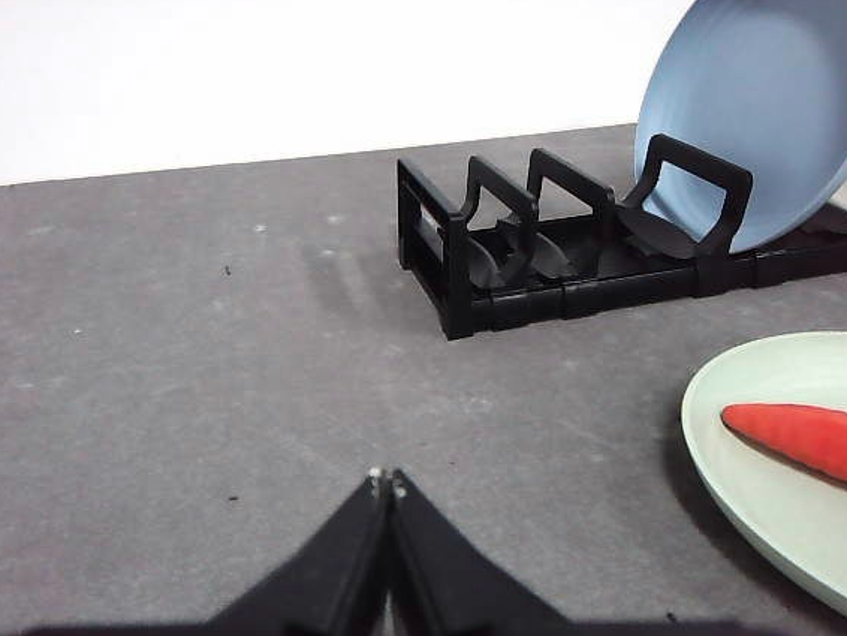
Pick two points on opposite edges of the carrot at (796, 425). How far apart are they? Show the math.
Physical size ≈ 2.3 cm
Edges: (784, 455), (804, 406)
Apparent size = √((804 − 784)² + (455 − 406)²) = 53 px
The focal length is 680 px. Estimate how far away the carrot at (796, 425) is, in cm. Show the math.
Depth = focal length × physical size / apparent size = 680 × 2.3 / 53 = 29.5 cm
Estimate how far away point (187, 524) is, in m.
0.295
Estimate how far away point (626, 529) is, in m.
0.286
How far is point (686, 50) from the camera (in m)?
0.516
